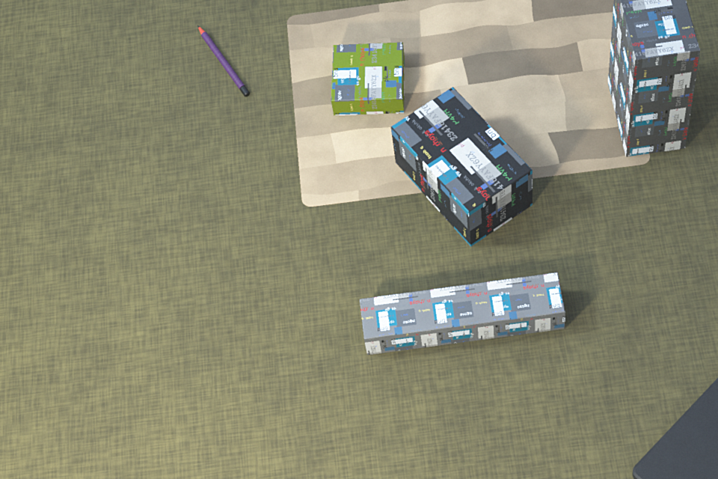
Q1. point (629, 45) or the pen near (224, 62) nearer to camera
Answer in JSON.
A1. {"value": "point (629, 45)"}

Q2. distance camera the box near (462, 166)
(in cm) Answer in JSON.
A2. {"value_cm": 154}

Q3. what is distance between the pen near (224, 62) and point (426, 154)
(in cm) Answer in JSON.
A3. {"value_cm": 29}

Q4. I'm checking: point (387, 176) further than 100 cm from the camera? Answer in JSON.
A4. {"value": true}

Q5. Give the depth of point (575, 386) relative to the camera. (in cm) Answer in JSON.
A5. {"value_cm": 148}

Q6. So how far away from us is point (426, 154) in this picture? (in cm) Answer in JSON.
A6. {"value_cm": 155}

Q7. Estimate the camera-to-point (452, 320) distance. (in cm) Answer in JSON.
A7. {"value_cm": 149}

